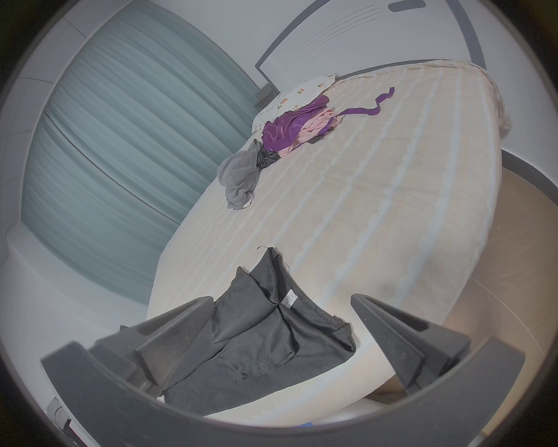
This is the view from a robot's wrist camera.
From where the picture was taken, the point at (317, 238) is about 24.5 cm away.
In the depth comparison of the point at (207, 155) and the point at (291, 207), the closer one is the point at (291, 207).
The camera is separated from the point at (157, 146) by 112.2 cm.
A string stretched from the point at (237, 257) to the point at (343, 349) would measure 29.9 cm.
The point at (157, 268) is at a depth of 112.7 cm.
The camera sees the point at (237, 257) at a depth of 36.3 cm.
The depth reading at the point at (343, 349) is 12.7 cm.
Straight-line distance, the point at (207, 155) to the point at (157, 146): 52.0 cm.
